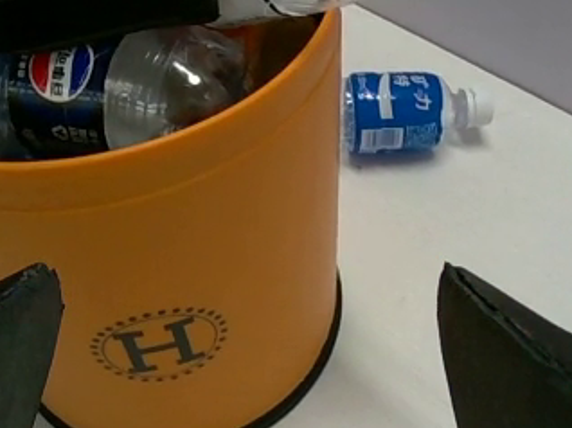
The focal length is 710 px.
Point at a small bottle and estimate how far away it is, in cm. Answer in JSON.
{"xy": [394, 112], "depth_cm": 53.8}
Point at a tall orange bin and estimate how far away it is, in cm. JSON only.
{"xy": [191, 240], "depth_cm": 27.1}
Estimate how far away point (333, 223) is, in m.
0.371
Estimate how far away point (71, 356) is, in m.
0.324
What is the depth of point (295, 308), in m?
0.367
